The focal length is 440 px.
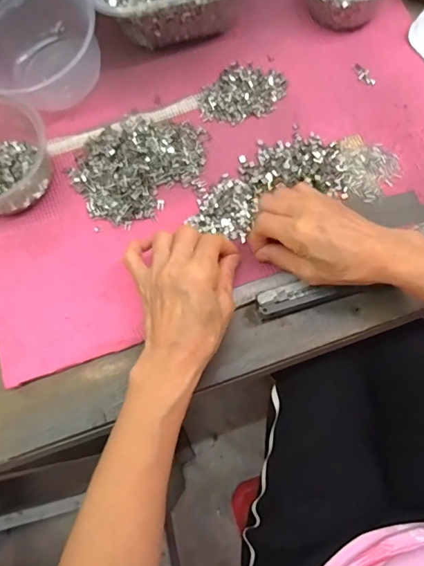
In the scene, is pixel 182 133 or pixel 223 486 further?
pixel 223 486

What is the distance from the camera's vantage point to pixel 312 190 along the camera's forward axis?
1.251 ft

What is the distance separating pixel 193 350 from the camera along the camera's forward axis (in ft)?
1.128

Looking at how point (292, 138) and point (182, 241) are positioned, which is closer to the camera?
point (182, 241)

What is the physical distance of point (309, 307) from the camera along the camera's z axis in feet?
1.332

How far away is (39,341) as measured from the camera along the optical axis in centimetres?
42.2

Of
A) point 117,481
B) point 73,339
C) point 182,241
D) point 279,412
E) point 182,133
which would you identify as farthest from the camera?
point 279,412

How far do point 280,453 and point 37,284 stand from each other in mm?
328

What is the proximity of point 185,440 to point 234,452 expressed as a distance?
4.73 inches

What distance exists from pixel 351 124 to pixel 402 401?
13.47 inches

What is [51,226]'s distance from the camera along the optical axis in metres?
0.457

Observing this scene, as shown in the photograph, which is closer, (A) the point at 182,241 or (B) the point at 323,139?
(A) the point at 182,241

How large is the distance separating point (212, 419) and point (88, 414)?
2.281ft

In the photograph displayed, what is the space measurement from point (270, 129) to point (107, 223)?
0.639 ft

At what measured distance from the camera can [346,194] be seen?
0.433 metres

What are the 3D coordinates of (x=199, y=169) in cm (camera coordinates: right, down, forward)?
(-1.1, -11.6, 45.8)

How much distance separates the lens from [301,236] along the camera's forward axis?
1.135 ft

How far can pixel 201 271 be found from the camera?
0.351m

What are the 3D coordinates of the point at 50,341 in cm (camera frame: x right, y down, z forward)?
(-14.5, 5.3, 42.2)

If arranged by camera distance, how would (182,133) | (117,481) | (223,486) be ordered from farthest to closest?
(223,486)
(182,133)
(117,481)

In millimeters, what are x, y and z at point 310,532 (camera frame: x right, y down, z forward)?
(108, 270, 466)

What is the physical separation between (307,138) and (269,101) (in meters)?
0.060

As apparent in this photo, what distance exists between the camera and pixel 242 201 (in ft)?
1.435
